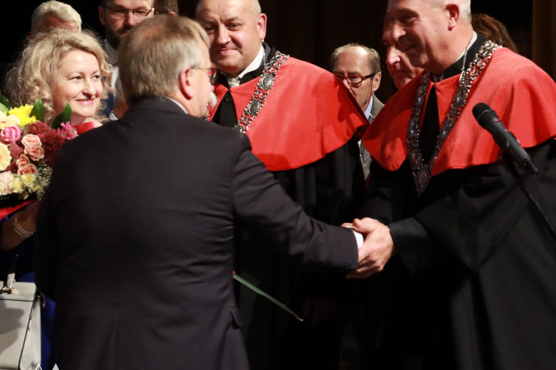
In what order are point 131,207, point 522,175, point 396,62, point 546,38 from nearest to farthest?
point 131,207, point 522,175, point 396,62, point 546,38

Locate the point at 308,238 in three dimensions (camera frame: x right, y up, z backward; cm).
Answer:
(9, -15, -455)

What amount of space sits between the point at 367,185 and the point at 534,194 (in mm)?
1055

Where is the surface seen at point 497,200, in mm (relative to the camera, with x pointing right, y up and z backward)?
(689, -48, -5108)

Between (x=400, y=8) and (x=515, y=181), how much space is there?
33.3 inches

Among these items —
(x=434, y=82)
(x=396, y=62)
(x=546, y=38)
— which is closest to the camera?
(x=434, y=82)

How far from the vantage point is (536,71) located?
534cm

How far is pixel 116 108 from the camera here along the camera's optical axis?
568 centimetres

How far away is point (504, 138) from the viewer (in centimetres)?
446

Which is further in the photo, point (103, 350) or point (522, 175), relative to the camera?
point (522, 175)

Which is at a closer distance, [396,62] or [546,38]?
[396,62]

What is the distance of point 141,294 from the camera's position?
156 inches

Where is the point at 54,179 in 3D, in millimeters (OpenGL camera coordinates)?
(-580, 15, -4243)

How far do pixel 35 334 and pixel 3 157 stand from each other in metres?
0.60

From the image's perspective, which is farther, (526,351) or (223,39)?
(223,39)

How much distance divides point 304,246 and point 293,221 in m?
0.11

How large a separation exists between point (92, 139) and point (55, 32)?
2.54 meters

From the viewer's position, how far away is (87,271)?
4.04 m

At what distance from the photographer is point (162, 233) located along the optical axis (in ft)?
12.9

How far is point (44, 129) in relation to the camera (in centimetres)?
550

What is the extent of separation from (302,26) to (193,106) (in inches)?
393

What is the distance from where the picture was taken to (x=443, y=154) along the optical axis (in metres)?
5.34

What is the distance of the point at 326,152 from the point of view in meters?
6.48
